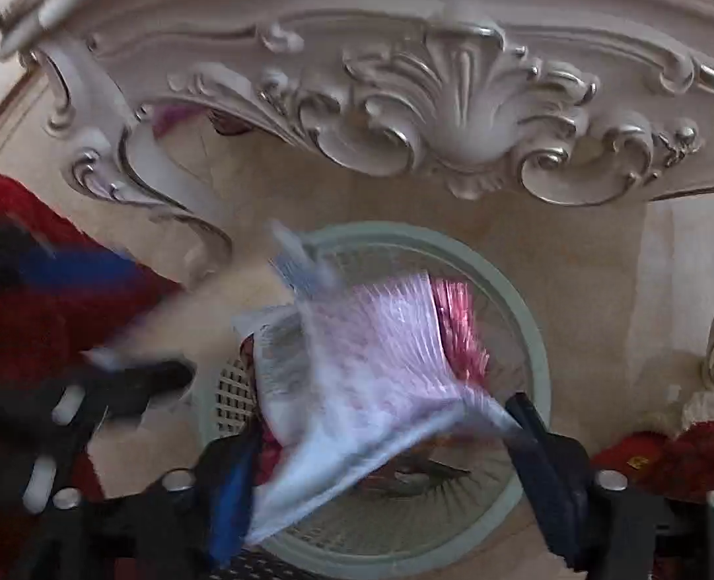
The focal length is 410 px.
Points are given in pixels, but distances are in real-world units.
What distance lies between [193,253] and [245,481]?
0.494m

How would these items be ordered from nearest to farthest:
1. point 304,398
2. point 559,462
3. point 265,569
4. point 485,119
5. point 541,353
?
1. point 559,462
2. point 304,398
3. point 485,119
4. point 541,353
5. point 265,569

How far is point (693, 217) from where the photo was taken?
457 mm

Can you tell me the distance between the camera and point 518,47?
0.449ft

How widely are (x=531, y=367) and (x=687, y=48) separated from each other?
20.0 centimetres

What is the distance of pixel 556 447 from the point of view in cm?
8.1

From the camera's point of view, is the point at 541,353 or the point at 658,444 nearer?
the point at 541,353

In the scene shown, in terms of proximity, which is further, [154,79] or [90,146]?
[90,146]

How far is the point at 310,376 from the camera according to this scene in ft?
0.325

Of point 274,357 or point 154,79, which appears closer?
point 274,357

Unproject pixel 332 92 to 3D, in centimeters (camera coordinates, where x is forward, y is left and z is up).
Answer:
(20.5, 1.5, 10.9)

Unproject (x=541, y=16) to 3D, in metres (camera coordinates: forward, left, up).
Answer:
(0.120, -0.069, 0.109)

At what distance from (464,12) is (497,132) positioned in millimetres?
70

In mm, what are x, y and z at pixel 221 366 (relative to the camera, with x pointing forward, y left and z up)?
(301, 107, -59)

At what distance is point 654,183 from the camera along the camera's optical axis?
177 mm

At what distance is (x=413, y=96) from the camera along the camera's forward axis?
0.606 ft

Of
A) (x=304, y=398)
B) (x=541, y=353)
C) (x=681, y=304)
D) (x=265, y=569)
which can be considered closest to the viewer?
(x=304, y=398)

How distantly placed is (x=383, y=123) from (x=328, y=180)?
426 millimetres

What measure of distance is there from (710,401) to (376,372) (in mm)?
425

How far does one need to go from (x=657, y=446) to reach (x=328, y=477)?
366 millimetres

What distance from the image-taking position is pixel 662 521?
54mm

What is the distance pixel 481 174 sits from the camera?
0.216m

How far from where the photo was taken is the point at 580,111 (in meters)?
0.157
